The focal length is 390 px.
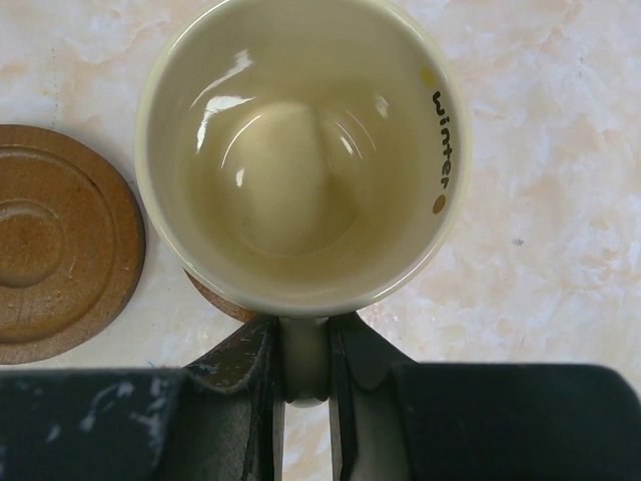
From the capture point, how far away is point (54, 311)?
0.179 meters

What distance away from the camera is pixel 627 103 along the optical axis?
231 mm

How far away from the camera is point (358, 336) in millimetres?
96

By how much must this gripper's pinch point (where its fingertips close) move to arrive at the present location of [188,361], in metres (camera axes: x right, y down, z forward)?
(-0.062, 0.038, 0.046)

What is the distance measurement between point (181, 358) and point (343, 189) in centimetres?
11.9

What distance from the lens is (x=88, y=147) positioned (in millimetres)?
181

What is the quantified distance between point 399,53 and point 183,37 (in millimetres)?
59

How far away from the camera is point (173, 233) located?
10.0 centimetres

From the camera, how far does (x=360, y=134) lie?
14.3 cm

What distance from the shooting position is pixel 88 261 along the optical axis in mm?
182

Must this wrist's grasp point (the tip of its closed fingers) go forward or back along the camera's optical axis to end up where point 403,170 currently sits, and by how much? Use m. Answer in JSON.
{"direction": "back", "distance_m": 0.020}

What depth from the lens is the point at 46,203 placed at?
0.592 feet

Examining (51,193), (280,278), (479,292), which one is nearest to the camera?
(280,278)

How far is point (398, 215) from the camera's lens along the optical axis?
0.127 metres

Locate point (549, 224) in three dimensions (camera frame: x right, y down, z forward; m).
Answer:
(0.130, -0.011, 0.222)

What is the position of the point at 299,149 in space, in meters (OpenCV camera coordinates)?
(-0.008, -0.035, 0.147)

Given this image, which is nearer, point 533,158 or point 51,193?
point 51,193

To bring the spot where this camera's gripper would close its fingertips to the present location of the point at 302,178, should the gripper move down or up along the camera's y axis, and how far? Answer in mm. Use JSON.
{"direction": "up", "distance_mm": 45}

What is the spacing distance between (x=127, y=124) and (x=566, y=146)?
24.0 centimetres

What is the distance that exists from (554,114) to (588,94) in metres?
0.026

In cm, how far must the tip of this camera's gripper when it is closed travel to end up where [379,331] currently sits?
7.3

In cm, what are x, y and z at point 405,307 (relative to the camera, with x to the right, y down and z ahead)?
(4.5, 3.4, 21.0)

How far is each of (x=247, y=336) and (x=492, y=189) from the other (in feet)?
0.574

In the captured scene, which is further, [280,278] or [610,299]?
[610,299]

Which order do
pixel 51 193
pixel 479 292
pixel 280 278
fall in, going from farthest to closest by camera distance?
pixel 479 292 > pixel 51 193 > pixel 280 278

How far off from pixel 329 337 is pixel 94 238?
0.440 feet

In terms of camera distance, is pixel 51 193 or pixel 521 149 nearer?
pixel 51 193
